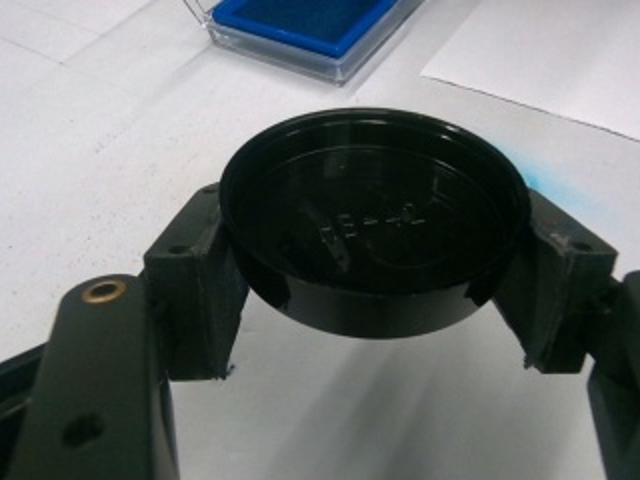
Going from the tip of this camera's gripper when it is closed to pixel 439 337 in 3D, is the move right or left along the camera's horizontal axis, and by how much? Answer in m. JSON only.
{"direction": "right", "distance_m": 0.026}

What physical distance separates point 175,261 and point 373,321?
31mm

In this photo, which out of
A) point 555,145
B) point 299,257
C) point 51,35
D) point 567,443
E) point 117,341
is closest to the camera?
point 117,341

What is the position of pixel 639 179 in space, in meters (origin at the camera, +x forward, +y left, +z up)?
(0.149, -0.114, 0.022)

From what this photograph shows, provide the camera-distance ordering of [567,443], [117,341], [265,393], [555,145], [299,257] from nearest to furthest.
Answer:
1. [117,341]
2. [299,257]
3. [567,443]
4. [265,393]
5. [555,145]

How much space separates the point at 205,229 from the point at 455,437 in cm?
8.8

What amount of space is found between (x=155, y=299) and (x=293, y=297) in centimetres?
2.2

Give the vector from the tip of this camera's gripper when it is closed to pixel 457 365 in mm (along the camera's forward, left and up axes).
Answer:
(18, -30, -41)

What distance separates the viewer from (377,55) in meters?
0.21

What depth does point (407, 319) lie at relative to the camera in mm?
60

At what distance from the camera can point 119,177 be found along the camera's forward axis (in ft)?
0.63

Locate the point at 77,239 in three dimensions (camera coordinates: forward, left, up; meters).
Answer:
(0.177, 0.097, 0.000)

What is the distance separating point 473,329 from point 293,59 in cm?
15.3

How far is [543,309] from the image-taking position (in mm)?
67

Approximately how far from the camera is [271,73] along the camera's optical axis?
0.22 metres

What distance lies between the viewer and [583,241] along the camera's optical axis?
2.46 inches

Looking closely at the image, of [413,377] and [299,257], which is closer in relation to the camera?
[299,257]

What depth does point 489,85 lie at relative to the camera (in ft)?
0.61

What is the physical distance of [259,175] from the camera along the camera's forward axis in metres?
0.08

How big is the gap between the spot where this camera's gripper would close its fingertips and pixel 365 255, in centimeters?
3.0

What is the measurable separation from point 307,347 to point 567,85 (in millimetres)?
154

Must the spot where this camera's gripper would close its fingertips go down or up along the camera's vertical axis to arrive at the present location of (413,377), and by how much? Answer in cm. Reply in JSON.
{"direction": "down", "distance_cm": 4.4}

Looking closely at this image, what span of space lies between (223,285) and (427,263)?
0.116 feet

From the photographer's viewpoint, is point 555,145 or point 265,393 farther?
point 555,145

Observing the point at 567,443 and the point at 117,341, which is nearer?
the point at 117,341

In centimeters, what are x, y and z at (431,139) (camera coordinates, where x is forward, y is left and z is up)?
(8.3, -2.2, 2.0)

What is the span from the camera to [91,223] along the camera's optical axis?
180mm
